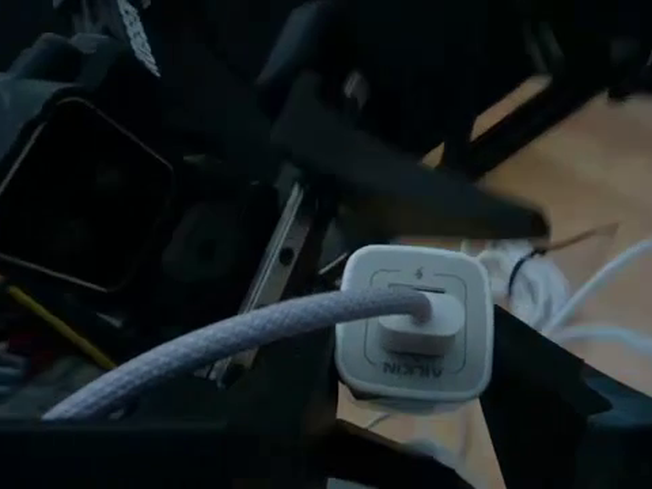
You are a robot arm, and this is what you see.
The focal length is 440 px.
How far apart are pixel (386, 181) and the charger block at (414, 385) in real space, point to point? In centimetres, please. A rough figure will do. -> Around 5 centimetres.
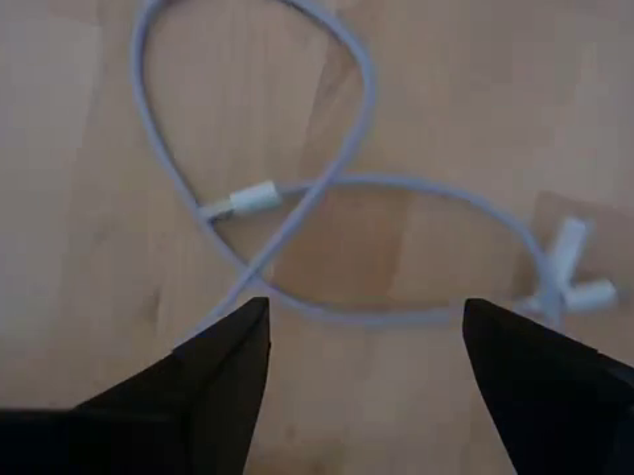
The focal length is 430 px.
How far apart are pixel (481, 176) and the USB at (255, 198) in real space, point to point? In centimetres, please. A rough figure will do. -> Around 8 centimetres.
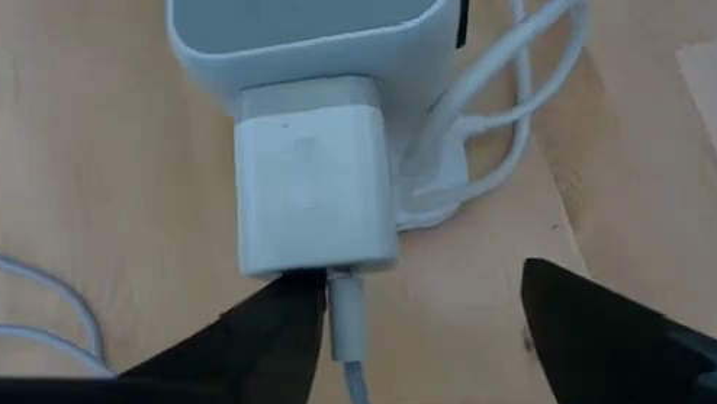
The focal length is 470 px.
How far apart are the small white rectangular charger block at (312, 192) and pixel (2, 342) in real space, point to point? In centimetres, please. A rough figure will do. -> Around 22 centimetres.
